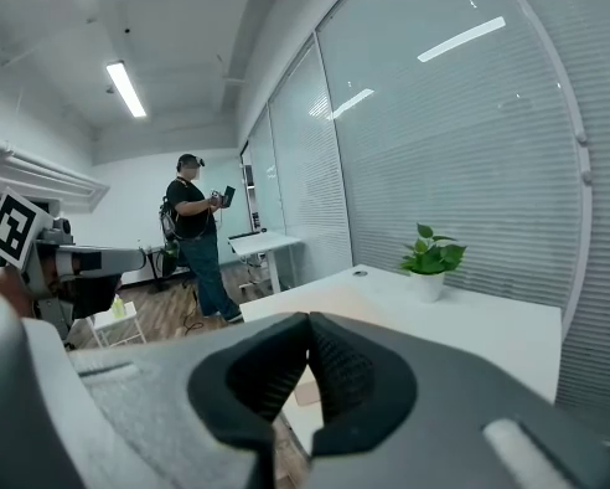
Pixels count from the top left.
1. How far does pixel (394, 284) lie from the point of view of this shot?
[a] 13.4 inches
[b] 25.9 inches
b
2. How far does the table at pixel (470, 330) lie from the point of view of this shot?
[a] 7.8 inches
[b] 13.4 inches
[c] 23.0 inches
b
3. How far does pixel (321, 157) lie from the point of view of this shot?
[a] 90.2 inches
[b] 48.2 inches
b
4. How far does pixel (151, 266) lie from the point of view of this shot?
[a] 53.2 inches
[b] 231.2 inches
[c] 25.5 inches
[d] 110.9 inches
d
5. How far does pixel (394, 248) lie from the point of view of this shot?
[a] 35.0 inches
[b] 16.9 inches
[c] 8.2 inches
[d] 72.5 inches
a
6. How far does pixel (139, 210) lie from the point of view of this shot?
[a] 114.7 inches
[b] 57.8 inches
a
